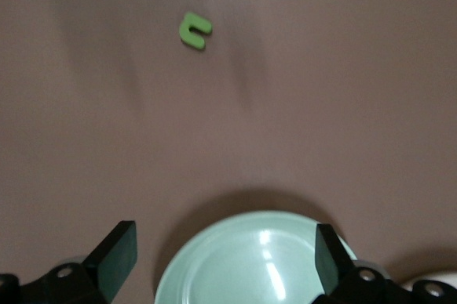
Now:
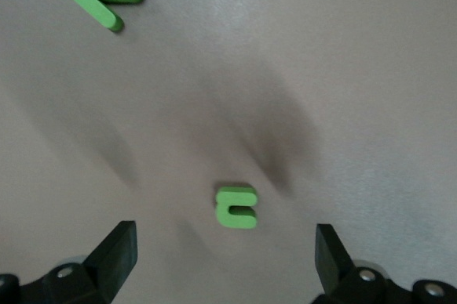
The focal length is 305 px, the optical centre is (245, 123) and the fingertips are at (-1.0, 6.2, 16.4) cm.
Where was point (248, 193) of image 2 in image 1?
[207, 21]
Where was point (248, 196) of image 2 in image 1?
[206, 23]
